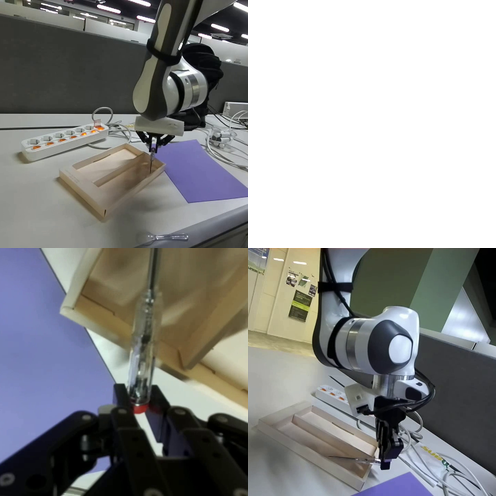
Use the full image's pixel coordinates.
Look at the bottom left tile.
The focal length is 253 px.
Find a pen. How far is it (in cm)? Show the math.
Pixel: (145, 333)
Opposite edges: (132, 329), (154, 331)
Size in pixels = √((154 − 132)² + (331 − 329)²) = 22 px
Actual size ≈ 1.3 cm
Distance from the camera = focal length × actual size / size in pixels = 253 × 1.3 / 22 = 15.0 cm
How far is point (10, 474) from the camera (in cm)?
8.4
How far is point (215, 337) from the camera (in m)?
0.150
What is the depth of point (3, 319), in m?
0.189
